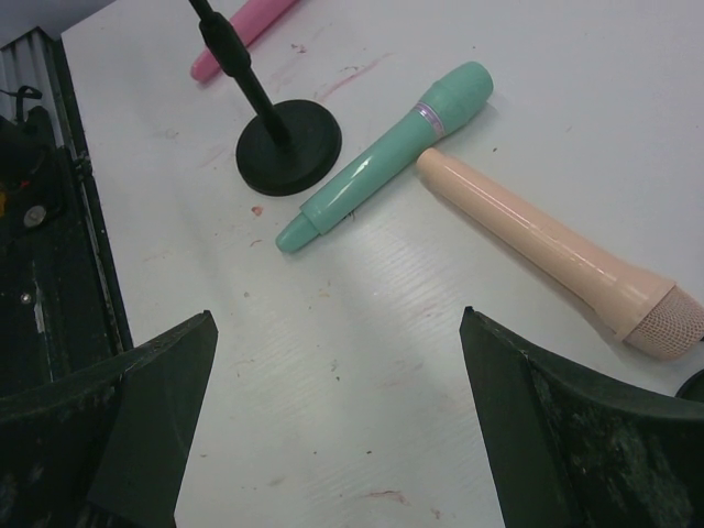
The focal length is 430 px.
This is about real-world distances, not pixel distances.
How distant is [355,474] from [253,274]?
0.190m

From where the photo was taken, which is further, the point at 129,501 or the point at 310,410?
the point at 310,410

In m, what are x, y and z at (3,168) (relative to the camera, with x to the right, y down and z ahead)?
(-0.401, -0.111, 0.487)

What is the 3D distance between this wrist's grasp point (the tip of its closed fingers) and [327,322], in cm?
21.1

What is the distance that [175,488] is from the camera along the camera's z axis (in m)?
0.116

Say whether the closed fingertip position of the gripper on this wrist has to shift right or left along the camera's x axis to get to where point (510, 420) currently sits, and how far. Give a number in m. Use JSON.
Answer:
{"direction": "right", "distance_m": 0.044}

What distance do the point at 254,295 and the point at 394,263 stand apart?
127 millimetres

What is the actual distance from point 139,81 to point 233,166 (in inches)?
8.83

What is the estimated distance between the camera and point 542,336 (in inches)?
12.26

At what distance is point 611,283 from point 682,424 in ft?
0.855

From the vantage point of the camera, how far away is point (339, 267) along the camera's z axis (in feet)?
1.227

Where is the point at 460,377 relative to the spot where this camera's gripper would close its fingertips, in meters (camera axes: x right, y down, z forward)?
(0.083, 0.062, 0.165)

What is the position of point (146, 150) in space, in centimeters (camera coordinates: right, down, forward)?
(-24.0, -13.4, 49.5)

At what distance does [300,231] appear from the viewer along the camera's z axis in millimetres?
372

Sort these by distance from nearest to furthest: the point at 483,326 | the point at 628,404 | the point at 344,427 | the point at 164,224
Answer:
the point at 628,404 → the point at 483,326 → the point at 344,427 → the point at 164,224

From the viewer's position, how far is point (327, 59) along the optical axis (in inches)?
18.82

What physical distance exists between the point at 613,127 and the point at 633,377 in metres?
0.209

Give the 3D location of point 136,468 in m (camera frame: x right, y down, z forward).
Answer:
(-0.049, 0.045, 0.096)

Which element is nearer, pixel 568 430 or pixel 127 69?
pixel 568 430

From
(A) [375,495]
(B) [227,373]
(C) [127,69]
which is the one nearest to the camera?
(A) [375,495]

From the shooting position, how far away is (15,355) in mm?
422

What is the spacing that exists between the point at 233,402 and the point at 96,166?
1.135 ft

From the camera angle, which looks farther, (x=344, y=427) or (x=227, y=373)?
(x=227, y=373)

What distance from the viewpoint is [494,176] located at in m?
0.372

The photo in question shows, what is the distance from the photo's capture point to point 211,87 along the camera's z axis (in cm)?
50.9

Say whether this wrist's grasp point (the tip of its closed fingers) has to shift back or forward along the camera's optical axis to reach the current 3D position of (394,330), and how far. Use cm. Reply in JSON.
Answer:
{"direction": "forward", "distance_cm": 19.2}

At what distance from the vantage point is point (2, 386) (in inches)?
16.20
